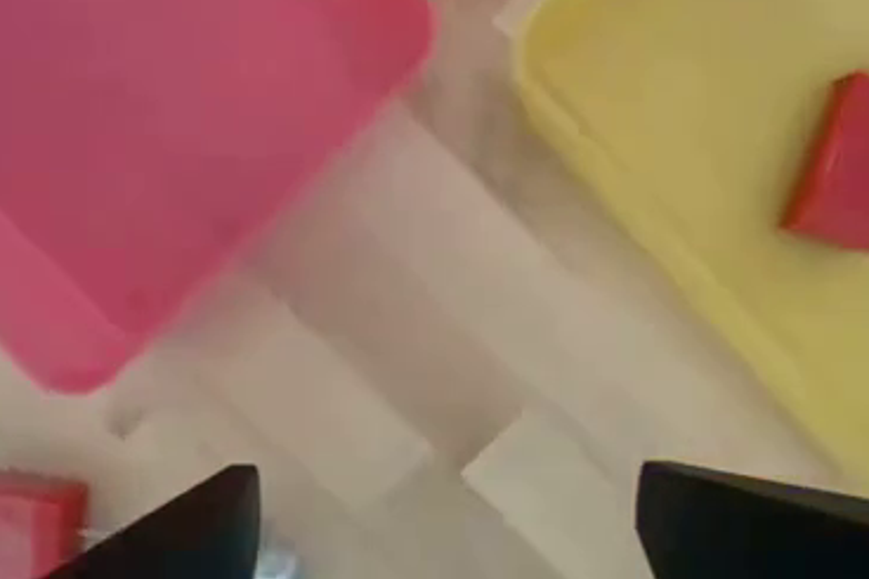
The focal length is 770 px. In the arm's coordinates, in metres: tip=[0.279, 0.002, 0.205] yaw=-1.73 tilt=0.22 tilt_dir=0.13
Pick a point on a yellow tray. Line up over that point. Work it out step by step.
Yellow tray: pixel (671, 88)
Spot straight below the gripper: (448, 340)
Offset right in the picture ≈ 0.088 m
Offset up in the picture ≈ 0.102 m
Picture right, in the arm's axes = (cos(yaw), sin(yaw)) = (cos(-1.73), sin(-1.73)) = (-0.159, -0.987)
Picture up, in the arm's axes = (-sin(yaw), cos(yaw)) = (0.987, -0.159)
Move = offset right × picture right + offset up × picture up = 0.088 × (-0.159, -0.987) + 0.102 × (0.987, -0.159) = (0.087, -0.103) m
Goal = tip + move = (0.279, 0.002) + (0.087, -0.103) = (0.366, -0.101) m
Distance to move = √(0.087² + (-0.103)²) = 0.135 m
Lined up already (within 0.02 m)? 0.135 ≥ 0.02, so no
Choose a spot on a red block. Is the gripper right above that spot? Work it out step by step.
Red block: pixel (858, 159)
Spot straight below the gripper: (448, 340)
Offset right in the picture ≈ 0.155 m
Offset up in the picture ≈ 0.073 m
Picture right, in the arm's axes = (cos(yaw), sin(yaw)) = (cos(-1.73), sin(-1.73)) = (-0.159, -0.987)
Picture up, in the arm's axes = (-sin(yaw), cos(yaw)) = (0.987, -0.159)
Move = offset right × picture right + offset up × picture up = 0.155 × (-0.159, -0.987) + 0.073 × (0.987, -0.159) = (0.047, -0.165) m
Goal = tip + move = (0.279, 0.002) + (0.047, -0.165) = (0.326, -0.163) m
Distance to move = √(0.047² + (-0.165)²) = 0.172 m
Lined up (within 0.02 m)? 0.172 ≥ 0.02, so no
